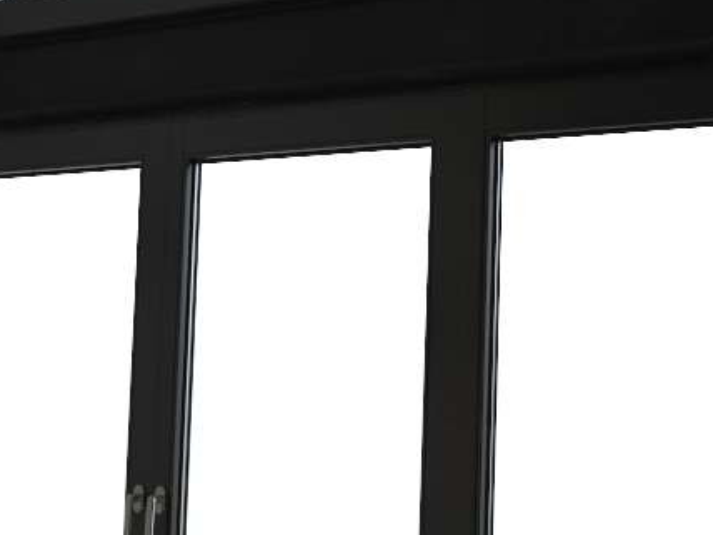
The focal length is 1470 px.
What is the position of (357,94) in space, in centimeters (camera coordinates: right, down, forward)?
(1, -46, 396)

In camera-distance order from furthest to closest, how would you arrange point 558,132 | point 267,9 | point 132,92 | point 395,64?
point 132,92
point 267,9
point 395,64
point 558,132

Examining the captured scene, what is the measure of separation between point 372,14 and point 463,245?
0.67 metres

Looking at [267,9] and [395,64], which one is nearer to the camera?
[395,64]

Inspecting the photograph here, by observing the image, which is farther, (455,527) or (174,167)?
(174,167)

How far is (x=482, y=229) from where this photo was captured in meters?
3.67

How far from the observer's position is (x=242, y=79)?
4132mm

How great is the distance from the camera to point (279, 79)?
13.3 feet

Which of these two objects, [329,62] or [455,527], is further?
[329,62]

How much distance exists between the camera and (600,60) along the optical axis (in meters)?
3.49

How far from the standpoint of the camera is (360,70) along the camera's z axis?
12.8 ft

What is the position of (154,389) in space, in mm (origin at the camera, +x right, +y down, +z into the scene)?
(-565, 344, 4281)

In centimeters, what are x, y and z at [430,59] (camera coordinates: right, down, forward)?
(19, -53, 377)

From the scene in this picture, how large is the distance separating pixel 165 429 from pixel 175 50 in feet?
3.51

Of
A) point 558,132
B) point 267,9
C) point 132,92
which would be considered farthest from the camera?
point 132,92

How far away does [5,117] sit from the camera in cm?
465

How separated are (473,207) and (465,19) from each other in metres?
0.47

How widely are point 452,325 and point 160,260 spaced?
1.01 meters

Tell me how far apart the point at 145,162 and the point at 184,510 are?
100 cm

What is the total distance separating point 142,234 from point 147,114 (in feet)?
1.16

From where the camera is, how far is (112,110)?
445cm

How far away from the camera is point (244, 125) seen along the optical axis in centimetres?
417

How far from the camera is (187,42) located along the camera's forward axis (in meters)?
4.27
